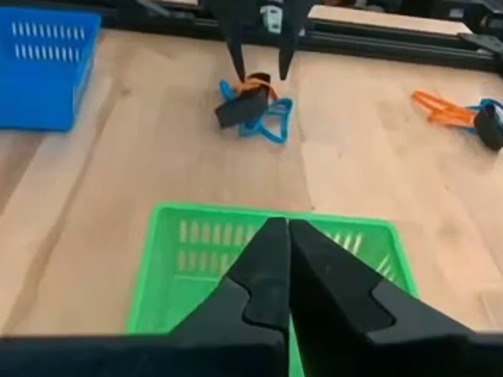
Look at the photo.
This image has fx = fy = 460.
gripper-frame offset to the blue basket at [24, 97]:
19.4 cm left, 2.7 cm down, 27.3 cm forward
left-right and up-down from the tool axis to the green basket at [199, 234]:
3.9 cm left, 8.8 cm down
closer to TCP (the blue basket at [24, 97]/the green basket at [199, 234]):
the green basket
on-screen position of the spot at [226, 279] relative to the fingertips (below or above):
below
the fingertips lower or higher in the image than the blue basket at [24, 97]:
lower
